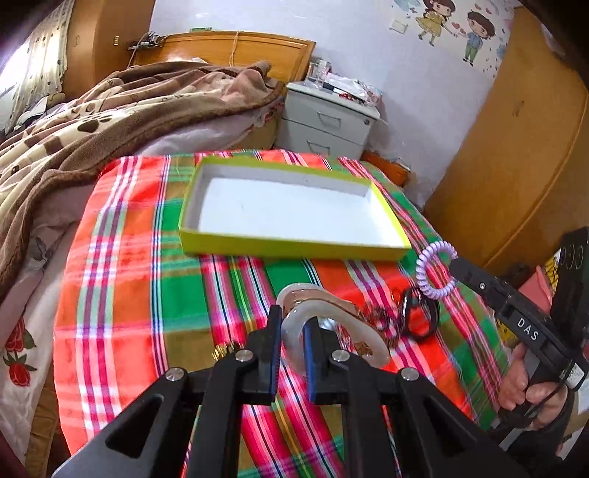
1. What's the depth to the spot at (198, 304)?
Along the camera's viewing axis, the spot at (198, 304) is 188 millimeters out.
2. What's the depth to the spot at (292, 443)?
Along the camera's viewing axis, the spot at (292, 443) is 130 millimeters out.
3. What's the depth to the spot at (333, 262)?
Along the camera's viewing axis, the spot at (333, 262) is 262 millimeters out.
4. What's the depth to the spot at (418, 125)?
Along the camera's viewing axis, the spot at (418, 125) is 1041 millimeters out.
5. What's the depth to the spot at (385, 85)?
Along the camera's viewing axis, the spot at (385, 85) is 955 millimeters out.
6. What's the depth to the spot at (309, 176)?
Along the camera's viewing axis, the spot at (309, 176) is 337 millimeters out.
